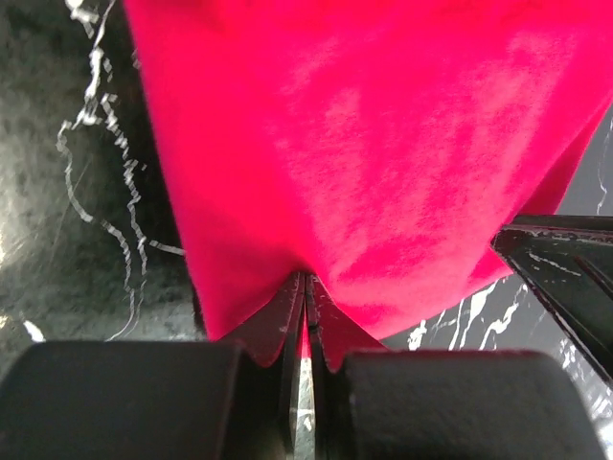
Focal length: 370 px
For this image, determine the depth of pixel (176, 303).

approximately 13.5cm

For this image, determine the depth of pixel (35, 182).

approximately 10.0cm

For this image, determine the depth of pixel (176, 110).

approximately 10.5cm

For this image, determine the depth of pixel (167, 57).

approximately 9.9cm

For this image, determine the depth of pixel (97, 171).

approximately 10.6cm

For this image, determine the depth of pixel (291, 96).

approximately 11.7cm

